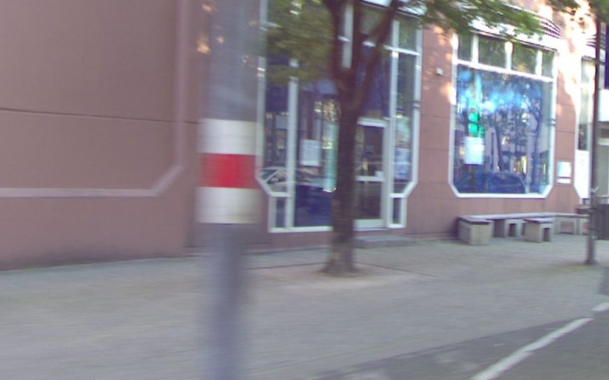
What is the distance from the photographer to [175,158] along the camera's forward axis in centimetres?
1168

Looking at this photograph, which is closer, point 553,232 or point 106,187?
point 106,187

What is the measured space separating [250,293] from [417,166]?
7385 millimetres

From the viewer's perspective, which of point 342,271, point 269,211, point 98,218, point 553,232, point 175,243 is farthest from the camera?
point 553,232

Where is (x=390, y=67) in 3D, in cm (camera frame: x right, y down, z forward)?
(175, -238, 1458)

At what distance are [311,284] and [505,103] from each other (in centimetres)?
969

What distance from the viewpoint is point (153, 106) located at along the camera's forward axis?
451 inches

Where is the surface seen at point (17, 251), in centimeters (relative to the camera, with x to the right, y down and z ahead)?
(-385, 81, 1021)

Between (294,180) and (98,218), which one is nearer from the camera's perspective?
(98,218)

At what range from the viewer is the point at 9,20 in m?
10.1

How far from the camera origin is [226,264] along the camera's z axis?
10.7 meters

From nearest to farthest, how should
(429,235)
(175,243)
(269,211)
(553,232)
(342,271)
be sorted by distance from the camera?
1. (342,271)
2. (175,243)
3. (269,211)
4. (429,235)
5. (553,232)

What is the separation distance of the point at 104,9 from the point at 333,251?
481 centimetres

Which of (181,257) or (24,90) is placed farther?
(181,257)

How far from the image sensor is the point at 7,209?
10124 millimetres

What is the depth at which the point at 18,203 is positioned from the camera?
10202 mm

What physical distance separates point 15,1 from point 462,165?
9791mm

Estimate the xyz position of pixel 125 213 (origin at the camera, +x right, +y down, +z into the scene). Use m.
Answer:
(-2.64, 0.34, 11.14)

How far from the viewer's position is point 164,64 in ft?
37.8

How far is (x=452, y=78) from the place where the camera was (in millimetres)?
15459

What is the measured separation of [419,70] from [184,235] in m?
6.10

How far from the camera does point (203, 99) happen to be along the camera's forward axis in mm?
11860

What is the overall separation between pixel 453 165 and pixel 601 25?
520 cm
